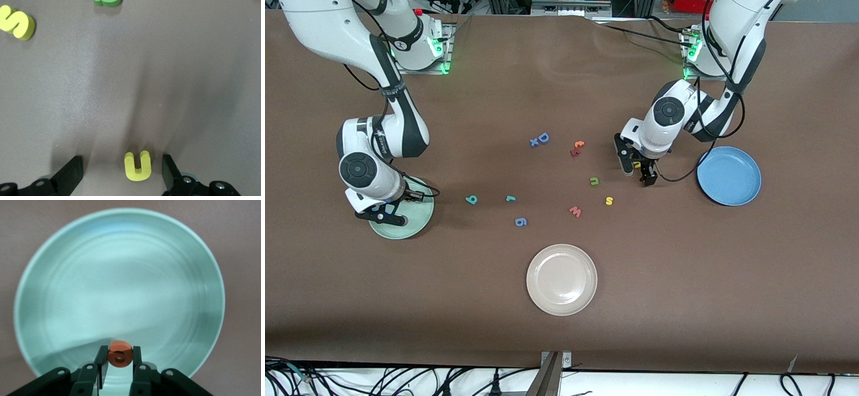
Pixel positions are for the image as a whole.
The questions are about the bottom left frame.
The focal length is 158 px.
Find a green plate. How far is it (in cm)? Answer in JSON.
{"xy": [122, 281], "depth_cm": 16.0}
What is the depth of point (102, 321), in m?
0.167
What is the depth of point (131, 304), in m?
0.168
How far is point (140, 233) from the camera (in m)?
0.145
